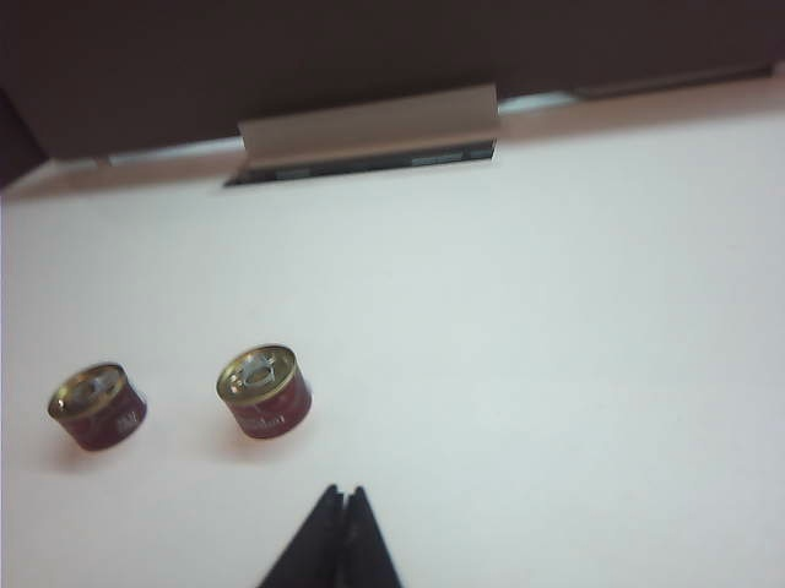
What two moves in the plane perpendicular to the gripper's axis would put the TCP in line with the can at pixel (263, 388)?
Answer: left by 8.3 centimetres / down by 15.8 centimetres
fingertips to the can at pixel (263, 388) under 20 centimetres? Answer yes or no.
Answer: no
